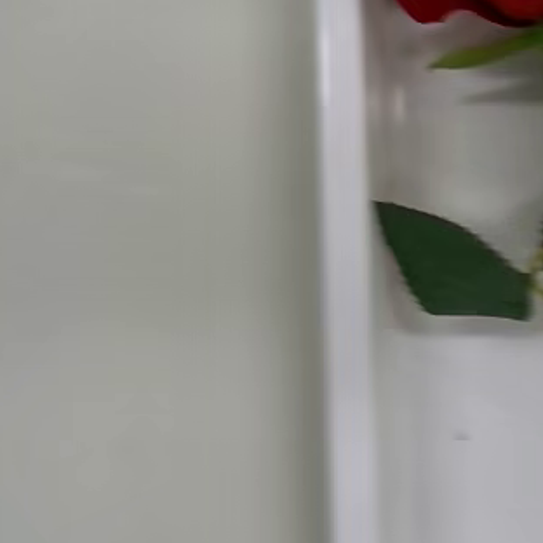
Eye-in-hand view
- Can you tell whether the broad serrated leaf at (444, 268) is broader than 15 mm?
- Yes.
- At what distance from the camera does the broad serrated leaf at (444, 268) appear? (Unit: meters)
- 0.204 m.
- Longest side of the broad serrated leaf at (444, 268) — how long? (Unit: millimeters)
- 44 mm.
